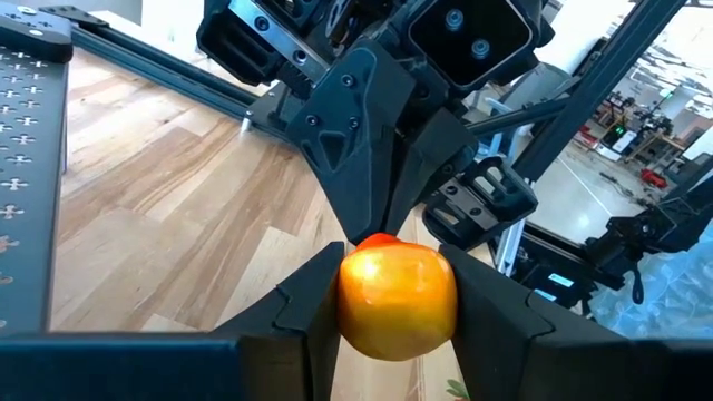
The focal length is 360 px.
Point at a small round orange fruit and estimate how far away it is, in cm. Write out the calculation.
Location: (397, 302)
Opposite edges: (397, 238), (397, 360)
Size in pixels = 360 - 238 = 122 px
Real size: about 2.9 cm
Depth = focal length * real size / size in pixels = 360 * 2.9 / 122 = 8.6 cm
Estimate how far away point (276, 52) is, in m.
0.165
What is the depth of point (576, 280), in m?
0.667
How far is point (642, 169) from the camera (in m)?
4.369
